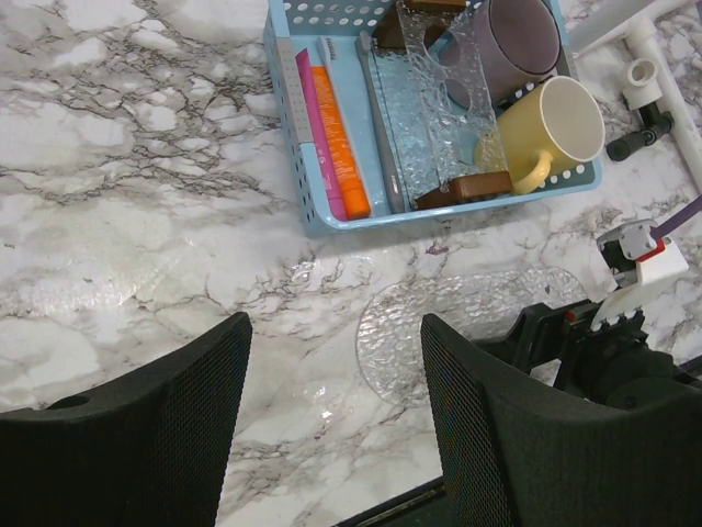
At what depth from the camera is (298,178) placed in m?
0.36

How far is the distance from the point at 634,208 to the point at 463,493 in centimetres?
58.4

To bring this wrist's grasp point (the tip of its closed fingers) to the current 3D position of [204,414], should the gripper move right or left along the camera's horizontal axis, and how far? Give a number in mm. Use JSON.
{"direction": "left", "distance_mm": 30}

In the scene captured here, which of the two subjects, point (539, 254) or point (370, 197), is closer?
point (370, 197)

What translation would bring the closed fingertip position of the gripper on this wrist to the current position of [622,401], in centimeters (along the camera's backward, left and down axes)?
(-9.3, -15.9, 5.7)

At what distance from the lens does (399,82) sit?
42.0cm

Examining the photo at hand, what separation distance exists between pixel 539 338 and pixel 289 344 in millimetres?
197

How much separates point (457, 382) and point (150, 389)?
0.07 m

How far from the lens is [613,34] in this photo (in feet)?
1.78

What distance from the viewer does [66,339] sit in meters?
0.30

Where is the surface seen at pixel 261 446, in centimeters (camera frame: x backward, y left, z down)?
(-34.3, 7.5, 14.2)

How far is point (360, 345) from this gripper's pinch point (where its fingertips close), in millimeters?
242

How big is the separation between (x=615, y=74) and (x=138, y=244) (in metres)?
0.62

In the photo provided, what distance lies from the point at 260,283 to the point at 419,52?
23.9 centimetres

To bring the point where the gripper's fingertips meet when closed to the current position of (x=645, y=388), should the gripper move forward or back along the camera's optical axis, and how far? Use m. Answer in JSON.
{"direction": "forward", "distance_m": 0.084}

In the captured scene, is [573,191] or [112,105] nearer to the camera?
[112,105]

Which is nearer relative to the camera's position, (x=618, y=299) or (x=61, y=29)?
(x=618, y=299)

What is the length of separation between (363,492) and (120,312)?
0.816 ft

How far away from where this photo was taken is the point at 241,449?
13.28 inches

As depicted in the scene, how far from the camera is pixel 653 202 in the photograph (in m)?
0.57

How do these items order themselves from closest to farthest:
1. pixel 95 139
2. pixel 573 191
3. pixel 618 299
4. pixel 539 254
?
pixel 618 299 < pixel 95 139 < pixel 573 191 < pixel 539 254

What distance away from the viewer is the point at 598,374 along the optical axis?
317mm

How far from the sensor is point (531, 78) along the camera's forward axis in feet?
1.30

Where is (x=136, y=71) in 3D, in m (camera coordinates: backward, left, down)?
(-0.345, 0.177, -0.159)

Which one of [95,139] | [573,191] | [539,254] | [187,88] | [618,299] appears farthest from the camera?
[539,254]

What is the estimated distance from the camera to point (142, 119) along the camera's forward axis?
34.2cm

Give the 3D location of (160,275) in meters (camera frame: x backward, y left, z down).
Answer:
(-0.332, 0.150, 0.005)
